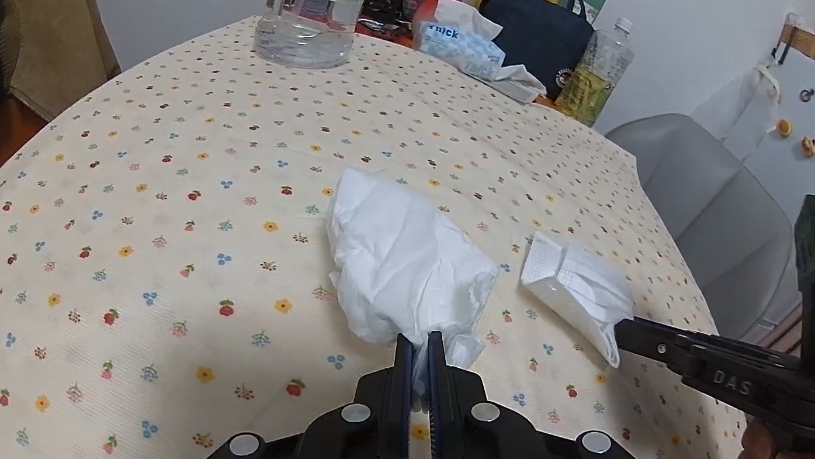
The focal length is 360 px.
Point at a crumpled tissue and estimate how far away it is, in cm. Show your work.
Position in the image: (405, 264)
Edge pixels: (328, 210), (481, 351)
Size in pixels = √((481 − 328)² + (351 − 210)²) = 208 px
Physical size ≈ 8.4 cm
Distance = focal length × physical size ÷ size in pixels = 360 × 8.4 ÷ 208 = 14.5 cm
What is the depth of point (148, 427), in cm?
9.3
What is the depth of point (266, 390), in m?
0.12
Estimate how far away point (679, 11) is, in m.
0.68
